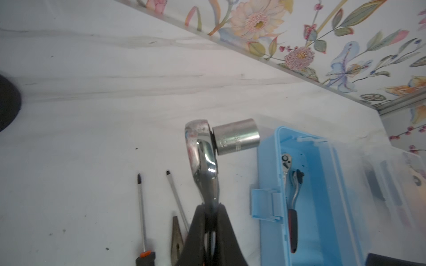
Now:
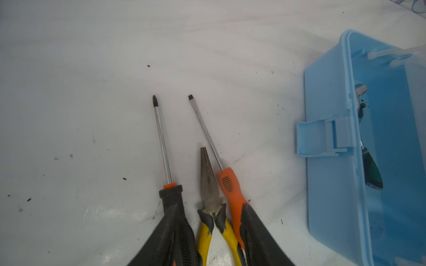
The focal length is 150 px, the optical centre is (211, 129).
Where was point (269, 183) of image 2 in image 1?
hidden
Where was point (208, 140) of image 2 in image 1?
[180, 209]
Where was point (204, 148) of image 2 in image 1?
[176, 217]
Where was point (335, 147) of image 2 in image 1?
[273, 215]
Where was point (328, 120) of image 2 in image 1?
[269, 192]
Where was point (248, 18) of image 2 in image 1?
[215, 105]
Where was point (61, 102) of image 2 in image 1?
[62, 184]
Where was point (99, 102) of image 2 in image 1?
[93, 181]
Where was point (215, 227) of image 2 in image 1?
out of view
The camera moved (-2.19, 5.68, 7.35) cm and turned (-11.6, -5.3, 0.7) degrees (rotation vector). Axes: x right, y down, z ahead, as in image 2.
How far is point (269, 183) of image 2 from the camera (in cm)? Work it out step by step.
In image 1: hidden, so can't triangulate
Depth ≈ 20.3 cm
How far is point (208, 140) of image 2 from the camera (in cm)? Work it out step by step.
In image 1: (180, 209)
Lens distortion: small, but non-square pixels can throw off triangulation
Depth ≈ 19.3 cm
